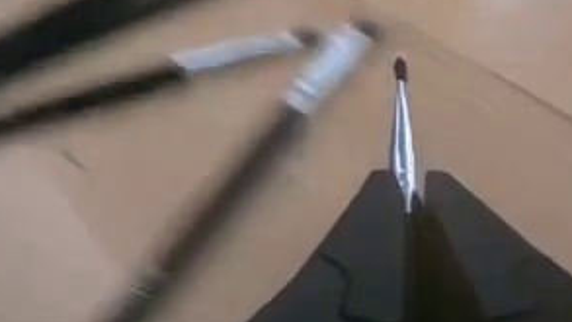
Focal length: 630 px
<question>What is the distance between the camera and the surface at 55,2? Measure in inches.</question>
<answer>It's 8.1 inches away.</answer>
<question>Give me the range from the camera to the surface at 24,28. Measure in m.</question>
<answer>Approximately 0.199 metres.</answer>
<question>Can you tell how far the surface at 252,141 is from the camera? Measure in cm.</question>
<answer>Close to 15.2 centimetres.</answer>
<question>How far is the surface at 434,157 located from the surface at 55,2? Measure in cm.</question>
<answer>About 13.5 centimetres.</answer>
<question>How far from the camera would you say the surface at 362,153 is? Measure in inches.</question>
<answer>It's roughly 5.7 inches from the lens.</answer>
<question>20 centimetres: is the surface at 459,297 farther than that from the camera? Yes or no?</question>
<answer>no</answer>
